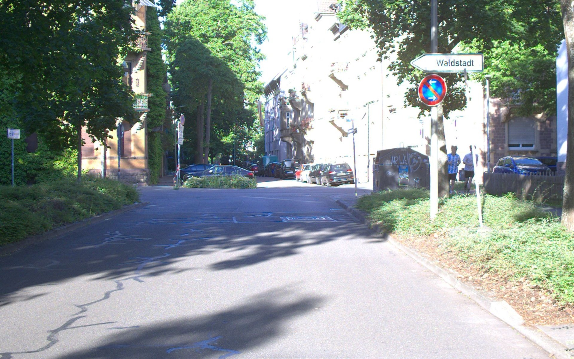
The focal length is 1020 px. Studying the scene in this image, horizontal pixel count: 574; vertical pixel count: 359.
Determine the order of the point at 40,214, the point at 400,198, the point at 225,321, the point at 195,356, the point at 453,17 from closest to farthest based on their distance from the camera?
the point at 195,356 → the point at 225,321 → the point at 40,214 → the point at 453,17 → the point at 400,198

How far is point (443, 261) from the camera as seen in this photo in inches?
589

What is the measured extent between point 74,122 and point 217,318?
79.3ft

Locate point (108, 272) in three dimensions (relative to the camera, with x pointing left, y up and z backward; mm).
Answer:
(2489, -1363, -14479)

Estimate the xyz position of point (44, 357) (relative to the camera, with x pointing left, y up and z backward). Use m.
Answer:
(1.92, -1.44, -8.21)

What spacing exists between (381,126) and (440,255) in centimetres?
5243

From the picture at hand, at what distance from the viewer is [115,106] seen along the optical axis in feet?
106

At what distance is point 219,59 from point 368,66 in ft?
38.1

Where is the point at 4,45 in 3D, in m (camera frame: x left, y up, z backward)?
(6.06, 2.80, -22.15)

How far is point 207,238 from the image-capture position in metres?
20.6

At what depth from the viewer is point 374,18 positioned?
27345 mm

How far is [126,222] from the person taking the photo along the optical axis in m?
26.6

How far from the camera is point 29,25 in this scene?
68.4ft

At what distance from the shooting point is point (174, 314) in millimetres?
10357

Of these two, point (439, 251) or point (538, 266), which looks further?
point (439, 251)

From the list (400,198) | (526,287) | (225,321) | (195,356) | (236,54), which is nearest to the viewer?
(195,356)

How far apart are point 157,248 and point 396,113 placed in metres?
46.6

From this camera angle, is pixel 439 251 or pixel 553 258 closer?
pixel 553 258

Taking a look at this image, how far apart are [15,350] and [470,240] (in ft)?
27.3

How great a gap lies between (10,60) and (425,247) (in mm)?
12327

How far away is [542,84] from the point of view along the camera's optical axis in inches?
1763

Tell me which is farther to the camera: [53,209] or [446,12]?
[53,209]

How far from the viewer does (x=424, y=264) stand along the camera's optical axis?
15.8m
